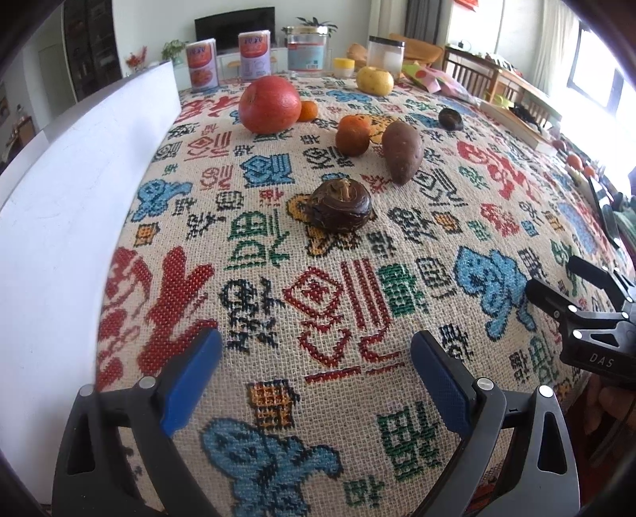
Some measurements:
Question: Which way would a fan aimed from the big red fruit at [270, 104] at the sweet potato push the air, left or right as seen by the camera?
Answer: right

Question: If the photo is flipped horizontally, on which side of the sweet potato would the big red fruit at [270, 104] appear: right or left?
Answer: right

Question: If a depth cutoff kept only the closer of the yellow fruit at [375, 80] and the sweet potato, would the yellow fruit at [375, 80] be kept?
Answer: no

